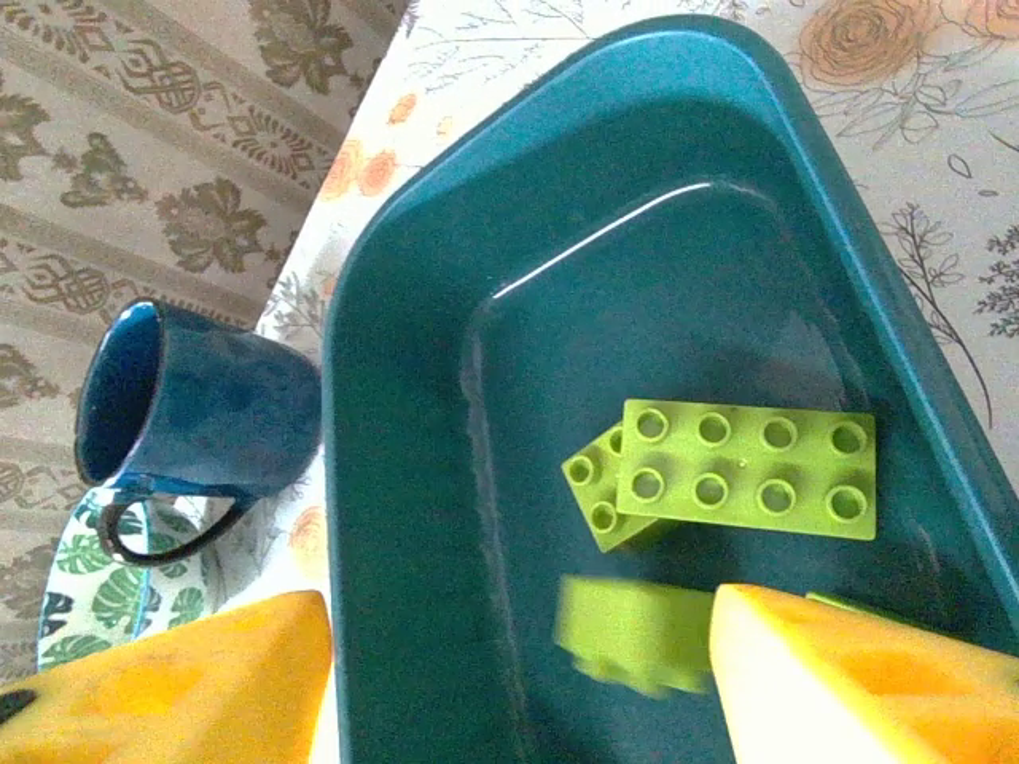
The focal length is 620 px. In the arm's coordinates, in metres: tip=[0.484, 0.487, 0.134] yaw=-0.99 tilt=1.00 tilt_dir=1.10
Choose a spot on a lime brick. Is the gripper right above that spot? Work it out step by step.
Lime brick: pixel (634, 634)
Where the gripper would land: (750, 619)
Gap right in the picture ≈ -0.018 m
Gap up in the picture ≈ -0.004 m
Picture right, in the arm's axes = (cos(yaw), sin(yaw)) = (cos(-0.99), sin(-0.99)) = (0.549, -0.836)
Picture up, in the arm's axes = (-sin(yaw), cos(yaw)) = (0.836, 0.549)
Move = gap right × picture right + gap up × picture up = -0.018 × (0.549, -0.836) + (-0.004) × (0.836, 0.549) = (-0.013, 0.013) m
Goal = tip + move = (0.484, 0.487) + (-0.013, 0.013) = (0.471, 0.500) m
Length of the move = √((-0.013)² + 0.013²) = 0.018 m
Lined up (within 0.02 m)? 0.018 < 0.02, so yes
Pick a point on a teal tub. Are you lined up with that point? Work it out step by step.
Teal tub: pixel (398, 398)
Where the gripper would land: (750, 619)
Gap right in the picture ≈ -0.102 m
Gap up in the picture ≈ 0.078 m
Picture right, in the arm's axes = (cos(yaw), sin(yaw)) = (cos(-0.99), sin(-0.99)) = (0.549, -0.836)
Picture up, in the arm's axes = (-sin(yaw), cos(yaw)) = (0.836, 0.549)
Move = gap right × picture right + gap up × picture up = -0.102 × (0.549, -0.836) + 0.078 × (0.836, 0.549) = (0.009, 0.128) m
Goal = tip + move = (0.484, 0.487) + (0.009, 0.128) = (0.493, 0.615) m
Length of the move = √(0.009² + 0.128²) = 0.128 m
Lined up (within 0.02 m)? 0.128 ≥ 0.02, so no
